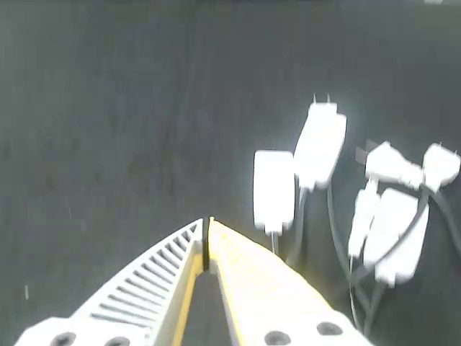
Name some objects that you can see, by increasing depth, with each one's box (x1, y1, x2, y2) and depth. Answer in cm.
1. gray cable: [327, 184, 370, 314], 21.0 cm
2. gray cable: [363, 283, 387, 338], 21.3 cm
3. gray cable: [349, 189, 429, 287], 22.2 cm
4. white power adapter: [364, 188, 429, 287], 22.7 cm
5. gray cable: [285, 188, 307, 267], 23.0 cm
6. white power plug: [348, 179, 380, 259], 23.3 cm
7. gray cable: [271, 232, 279, 256], 23.8 cm
8. white power adapter: [254, 151, 295, 236], 24.6 cm
9. gray cable: [423, 187, 461, 257], 25.3 cm
10. white power plug: [423, 143, 461, 192], 25.4 cm
11. white power adapter: [294, 102, 346, 191], 25.5 cm
12. white power plug: [365, 141, 424, 190], 25.6 cm

